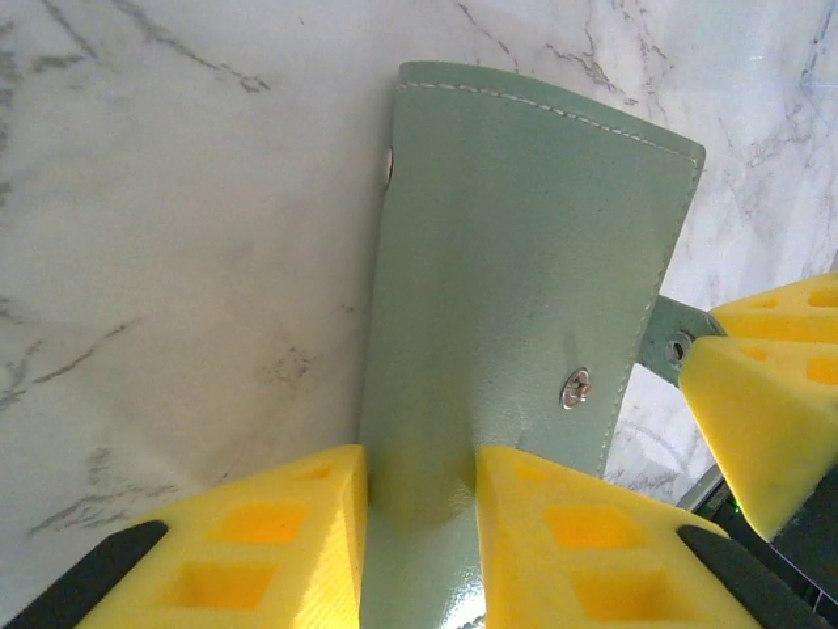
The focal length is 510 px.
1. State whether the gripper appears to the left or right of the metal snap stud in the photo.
left
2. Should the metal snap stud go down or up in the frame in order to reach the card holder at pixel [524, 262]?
up
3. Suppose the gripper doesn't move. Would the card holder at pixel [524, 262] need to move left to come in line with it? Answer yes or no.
yes
